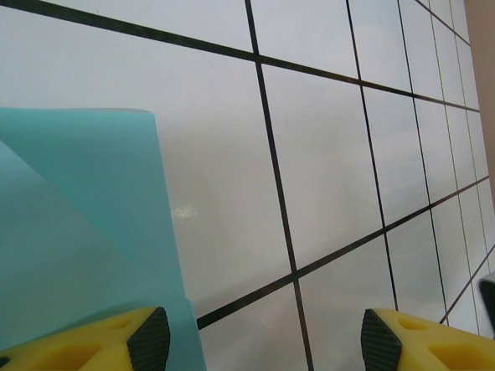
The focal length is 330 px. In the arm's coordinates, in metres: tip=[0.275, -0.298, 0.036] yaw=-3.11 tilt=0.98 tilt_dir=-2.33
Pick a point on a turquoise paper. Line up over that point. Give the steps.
Turquoise paper: pixel (85, 251)
Spot straight below the gripper: (200, 311)
Offset right in the image ≈ -0.038 m
Offset up in the image ≈ 0.020 m
Image right, in the arm's axes = (cos(yaw), sin(yaw)) = (cos(-3.11), sin(-3.11)) = (-1.000, -0.032)
Image up, in the arm's axes = (-sin(yaw), cos(yaw)) = (0.032, -1.000)
Move = offset right × image right + offset up × image up = -0.038 × (-1.000, -0.032) + 0.020 × (0.032, -1.000) = (0.039, -0.019) m
New position = tip + move = (0.275, -0.298) + (0.039, -0.019) = (0.314, -0.317) m
Length of the move = √(0.039² + (-0.019)²) = 0.043 m
Already lined up (within 0.02 m)? 0.043 ≥ 0.02, so no
